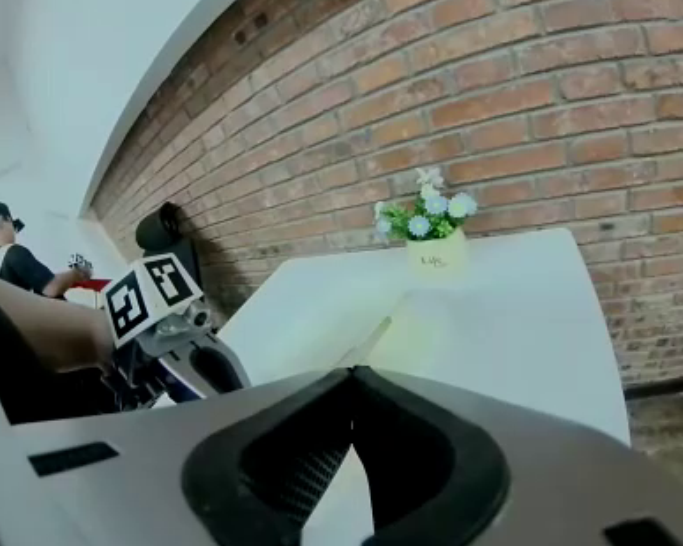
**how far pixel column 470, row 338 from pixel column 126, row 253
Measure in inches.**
98.5 inches.

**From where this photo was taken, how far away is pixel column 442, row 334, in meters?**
0.410 meters.

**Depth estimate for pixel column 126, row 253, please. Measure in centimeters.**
189.9 centimeters.

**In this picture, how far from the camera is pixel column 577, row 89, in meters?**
0.293 meters.

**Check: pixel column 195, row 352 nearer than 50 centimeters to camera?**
Yes.

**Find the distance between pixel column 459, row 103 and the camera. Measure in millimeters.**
405 millimeters.

